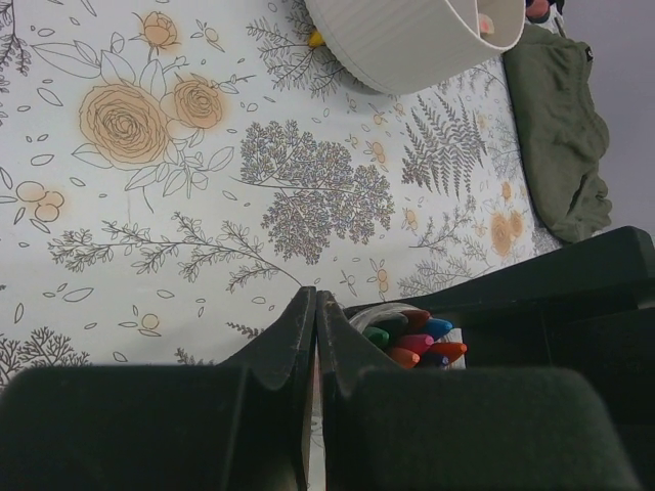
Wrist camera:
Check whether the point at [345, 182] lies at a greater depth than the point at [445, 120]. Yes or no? No.
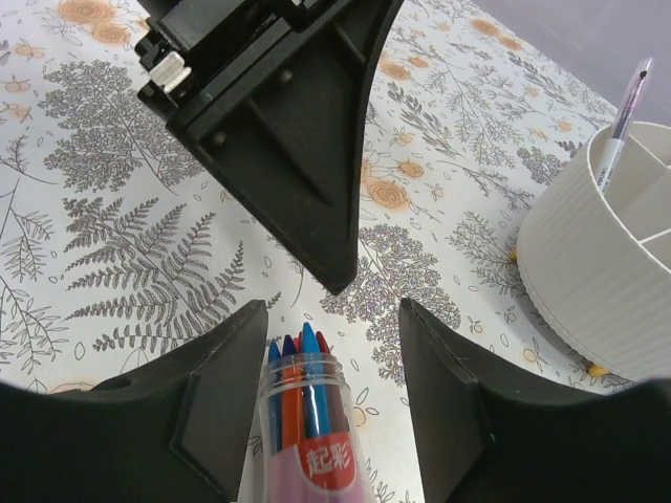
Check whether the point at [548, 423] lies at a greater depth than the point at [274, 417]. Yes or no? No.
